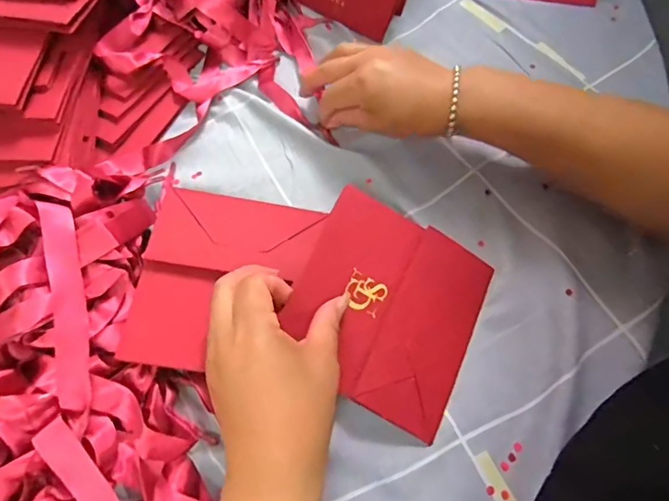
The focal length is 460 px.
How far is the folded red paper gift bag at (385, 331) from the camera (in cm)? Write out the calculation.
Opposite edges: (298, 275), (463, 360)
Real size ≈ 13.8 cm
Size in pixels = √((463 − 298)² + (360 − 275)²) = 186 px
Distance from the camera = focal length × real size ÷ size in pixels = 460 × 13.8 ÷ 186 = 34.1 cm
